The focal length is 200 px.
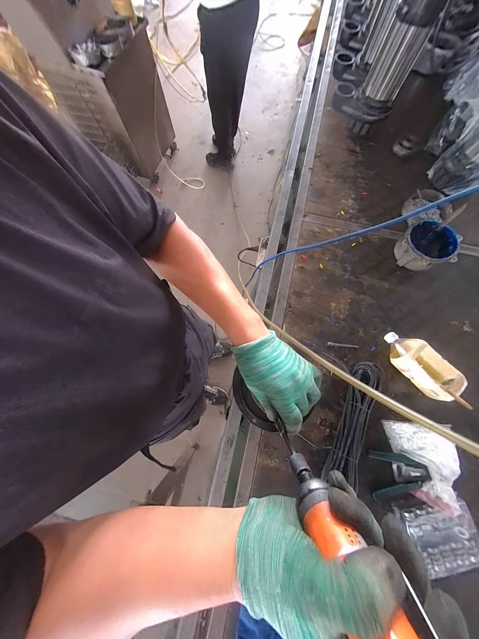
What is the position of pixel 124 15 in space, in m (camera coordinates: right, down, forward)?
(-0.656, -1.727, 1.155)

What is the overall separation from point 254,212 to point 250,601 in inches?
77.69

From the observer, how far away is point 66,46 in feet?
3.543

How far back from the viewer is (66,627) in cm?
18.3

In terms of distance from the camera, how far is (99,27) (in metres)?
1.134

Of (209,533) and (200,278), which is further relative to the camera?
(200,278)

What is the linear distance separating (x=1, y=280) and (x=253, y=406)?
1.066 feet

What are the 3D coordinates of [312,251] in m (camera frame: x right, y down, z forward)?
(0.255, -0.236, 0.705)

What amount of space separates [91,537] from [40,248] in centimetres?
30.2

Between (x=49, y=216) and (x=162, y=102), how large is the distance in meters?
2.234

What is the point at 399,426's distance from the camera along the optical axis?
21.89 inches

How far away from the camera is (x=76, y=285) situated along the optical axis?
7.02 inches

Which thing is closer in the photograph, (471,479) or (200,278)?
(200,278)

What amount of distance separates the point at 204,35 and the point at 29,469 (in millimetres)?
2172

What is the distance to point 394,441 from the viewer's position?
55.0cm

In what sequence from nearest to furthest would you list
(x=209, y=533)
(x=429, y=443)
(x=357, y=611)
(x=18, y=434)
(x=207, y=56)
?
(x=357, y=611) < (x=18, y=434) < (x=209, y=533) < (x=429, y=443) < (x=207, y=56)

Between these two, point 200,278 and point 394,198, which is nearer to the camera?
point 200,278

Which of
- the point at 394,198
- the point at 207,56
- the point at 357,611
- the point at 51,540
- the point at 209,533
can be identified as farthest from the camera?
the point at 207,56

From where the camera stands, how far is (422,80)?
3.224 ft

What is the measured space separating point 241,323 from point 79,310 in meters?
0.183

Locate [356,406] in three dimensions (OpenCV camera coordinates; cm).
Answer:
(31.6, 23.5, 55.1)

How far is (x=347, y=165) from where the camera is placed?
32.03 inches

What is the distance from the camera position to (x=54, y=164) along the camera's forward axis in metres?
0.171
